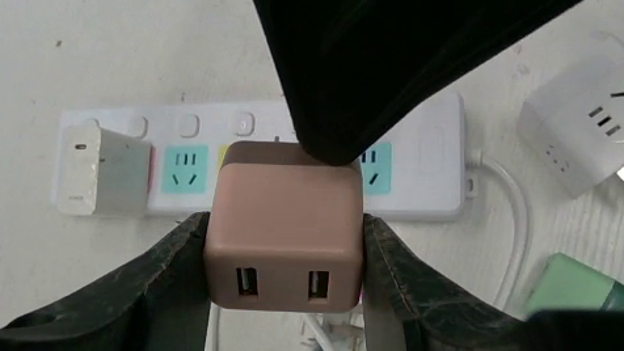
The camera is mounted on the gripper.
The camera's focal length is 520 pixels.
Input: If they were matching objects, which would take up fewer pixels in this wrist-camera shot, the white adapter located at (598,119) or the plug located at (283,249)?
Output: The white adapter
Input: Suppose a cable pulls the plug located at (283,249) and the power strip located at (414,165) toward the lens at the same speed. Does the power strip located at (414,165) arrive first?
Output: No
Input: In this photo, which edge of the power strip located at (414,165) faces toward the white adapter located at (598,119): right or left?
Output: Right
Input: If the photo were flipped upside down, which of the power strip located at (414,165) or the plug located at (283,249) would end up nearer the top edge?
Output: The plug
Input: Suppose the lens faces south horizontally: is the power strip located at (414,165) more to the east or west of the image centre?
Output: West
Input: Is a rightward move in the image the correct choice for getting from the white adapter located at (598,119) to the plug located at (283,249)?
Output: No
